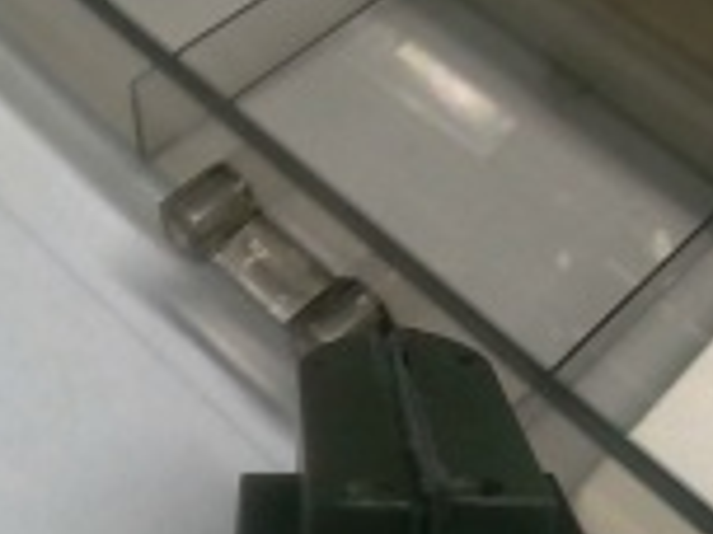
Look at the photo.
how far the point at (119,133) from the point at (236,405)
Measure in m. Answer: about 0.053m
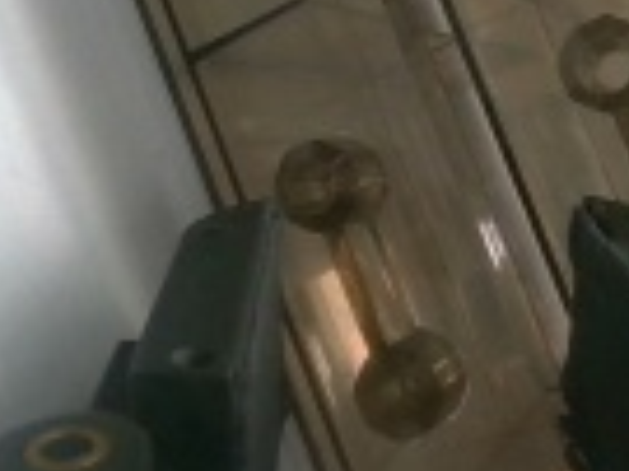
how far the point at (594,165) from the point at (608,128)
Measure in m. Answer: about 0.005m
